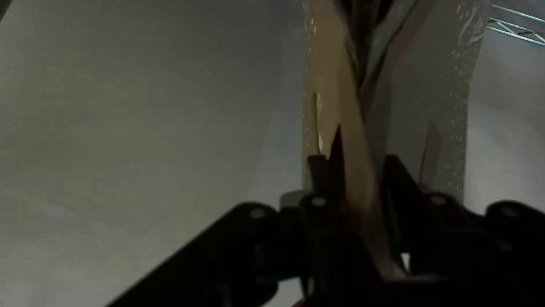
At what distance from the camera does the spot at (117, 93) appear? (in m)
Roughly 0.49 m
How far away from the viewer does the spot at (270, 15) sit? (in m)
Roughly 0.64 m
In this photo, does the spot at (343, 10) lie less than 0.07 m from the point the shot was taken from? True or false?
False
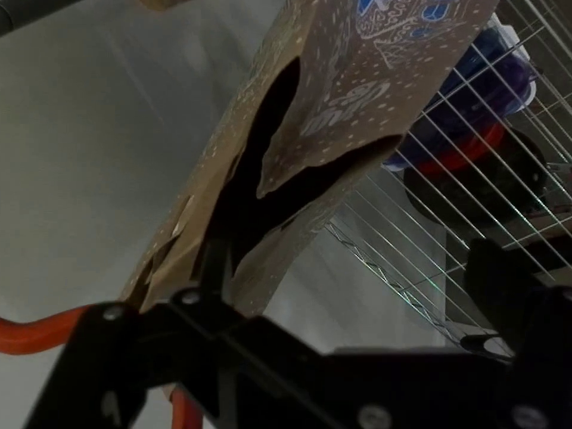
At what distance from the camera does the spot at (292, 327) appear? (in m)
Roughly 0.82 m
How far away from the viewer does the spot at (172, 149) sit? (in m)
Roughly 0.74 m
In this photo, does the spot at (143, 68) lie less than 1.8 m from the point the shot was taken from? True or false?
True
